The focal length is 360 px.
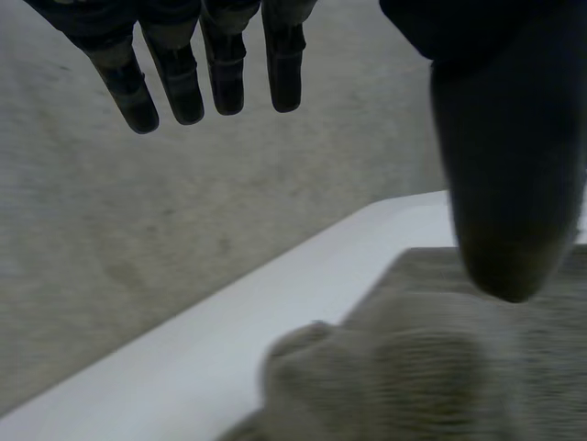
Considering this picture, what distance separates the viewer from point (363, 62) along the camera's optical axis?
0.97m

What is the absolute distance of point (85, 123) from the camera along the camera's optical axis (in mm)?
551

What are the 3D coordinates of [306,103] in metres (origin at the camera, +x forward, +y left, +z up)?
(0.833, -0.029, 0.278)

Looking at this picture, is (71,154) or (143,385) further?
(71,154)

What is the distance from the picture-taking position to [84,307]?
1.746 ft

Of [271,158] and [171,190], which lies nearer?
[171,190]

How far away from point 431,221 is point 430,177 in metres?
0.52

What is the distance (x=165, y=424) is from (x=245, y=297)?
0.880 ft

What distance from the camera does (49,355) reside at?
1.646ft

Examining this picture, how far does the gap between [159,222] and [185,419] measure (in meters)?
0.36

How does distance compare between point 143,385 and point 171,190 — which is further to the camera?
point 171,190

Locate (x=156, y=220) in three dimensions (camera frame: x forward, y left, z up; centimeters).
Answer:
(60.6, 23.3, 0.6)

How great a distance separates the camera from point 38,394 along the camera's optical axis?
0.49 meters

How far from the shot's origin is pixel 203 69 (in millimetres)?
676

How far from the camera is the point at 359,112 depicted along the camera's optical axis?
3.094ft

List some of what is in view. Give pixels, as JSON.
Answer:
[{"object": "towel", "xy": [432, 358]}]

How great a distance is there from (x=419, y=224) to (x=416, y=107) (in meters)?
0.60

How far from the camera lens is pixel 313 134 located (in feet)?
2.75
